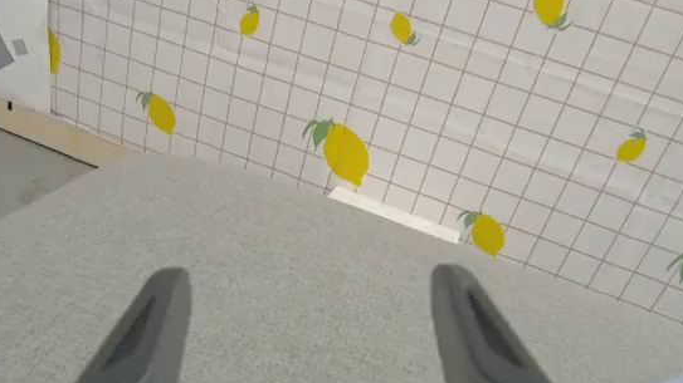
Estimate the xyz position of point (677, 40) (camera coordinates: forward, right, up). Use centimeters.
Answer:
(83.7, 42.9, 19.3)

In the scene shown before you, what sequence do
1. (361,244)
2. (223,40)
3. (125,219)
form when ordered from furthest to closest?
(223,40)
(361,244)
(125,219)

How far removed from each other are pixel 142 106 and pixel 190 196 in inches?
27.31

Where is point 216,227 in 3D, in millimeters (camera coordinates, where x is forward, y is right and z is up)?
(403, -83, -24)

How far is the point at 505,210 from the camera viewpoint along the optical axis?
97.5 cm

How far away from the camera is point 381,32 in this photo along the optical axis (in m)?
0.93

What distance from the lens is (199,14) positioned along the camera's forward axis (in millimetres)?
984

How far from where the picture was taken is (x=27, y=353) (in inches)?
10.48

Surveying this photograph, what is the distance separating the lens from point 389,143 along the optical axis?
983 millimetres

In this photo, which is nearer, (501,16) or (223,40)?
(501,16)

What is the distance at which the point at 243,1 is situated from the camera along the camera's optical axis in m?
0.96

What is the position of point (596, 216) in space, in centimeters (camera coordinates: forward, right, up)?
(94.0, 37.6, -3.8)

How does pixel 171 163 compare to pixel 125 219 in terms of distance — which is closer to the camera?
pixel 125 219

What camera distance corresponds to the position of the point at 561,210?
95.2cm

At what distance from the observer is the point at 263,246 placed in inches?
15.39

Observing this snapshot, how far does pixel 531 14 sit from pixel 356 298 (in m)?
0.64

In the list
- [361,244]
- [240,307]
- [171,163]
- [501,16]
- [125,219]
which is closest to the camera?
[240,307]

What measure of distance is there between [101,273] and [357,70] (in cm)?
68.3

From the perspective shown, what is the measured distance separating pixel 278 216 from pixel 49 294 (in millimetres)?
173

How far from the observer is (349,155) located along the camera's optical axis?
3.307ft

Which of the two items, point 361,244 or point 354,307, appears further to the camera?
point 361,244

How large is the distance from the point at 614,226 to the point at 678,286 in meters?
0.14

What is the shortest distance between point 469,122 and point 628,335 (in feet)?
1.85
